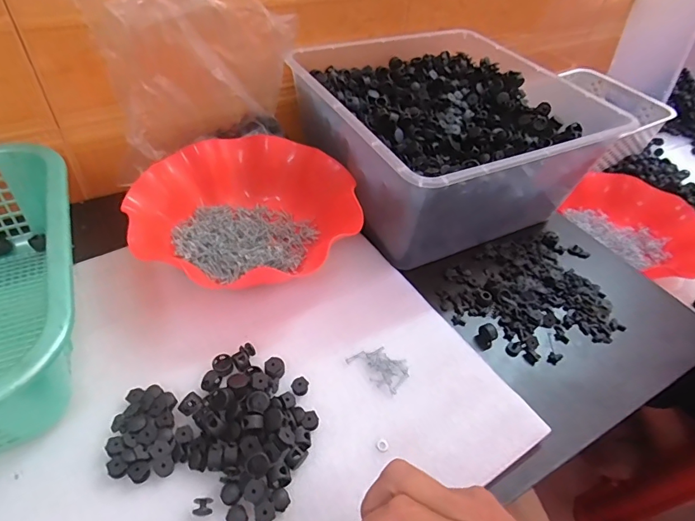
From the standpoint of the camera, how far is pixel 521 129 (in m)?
0.533

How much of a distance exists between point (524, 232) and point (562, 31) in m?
0.509

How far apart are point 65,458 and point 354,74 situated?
1.672 feet

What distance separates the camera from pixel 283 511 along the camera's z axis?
0.980 feet

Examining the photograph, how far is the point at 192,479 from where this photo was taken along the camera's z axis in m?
0.301

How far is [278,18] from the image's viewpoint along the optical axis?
1.448ft

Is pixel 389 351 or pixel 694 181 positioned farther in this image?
pixel 694 181

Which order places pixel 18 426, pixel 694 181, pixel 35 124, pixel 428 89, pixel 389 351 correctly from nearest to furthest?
pixel 18 426 → pixel 389 351 → pixel 35 124 → pixel 428 89 → pixel 694 181

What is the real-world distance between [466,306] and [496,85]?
0.307m

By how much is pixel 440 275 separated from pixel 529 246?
13.0cm

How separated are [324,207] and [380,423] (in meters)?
0.246

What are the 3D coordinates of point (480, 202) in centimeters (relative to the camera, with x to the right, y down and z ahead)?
(13.5, -5.9, 44.2)

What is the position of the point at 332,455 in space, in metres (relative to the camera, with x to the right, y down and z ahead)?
(-0.012, 0.149, 0.330)

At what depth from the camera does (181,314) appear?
40.5 centimetres

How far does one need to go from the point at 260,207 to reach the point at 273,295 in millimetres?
134

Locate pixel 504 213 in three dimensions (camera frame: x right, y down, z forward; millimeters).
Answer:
(177, -53, 491)

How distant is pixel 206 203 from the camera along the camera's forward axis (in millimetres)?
496

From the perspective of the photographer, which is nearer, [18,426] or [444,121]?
[18,426]

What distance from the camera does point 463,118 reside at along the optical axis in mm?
555

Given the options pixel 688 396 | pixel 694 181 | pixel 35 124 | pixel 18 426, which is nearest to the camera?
pixel 18 426

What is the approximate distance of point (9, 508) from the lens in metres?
0.286

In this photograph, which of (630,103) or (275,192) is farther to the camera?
(630,103)

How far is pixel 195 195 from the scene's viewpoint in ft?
1.595
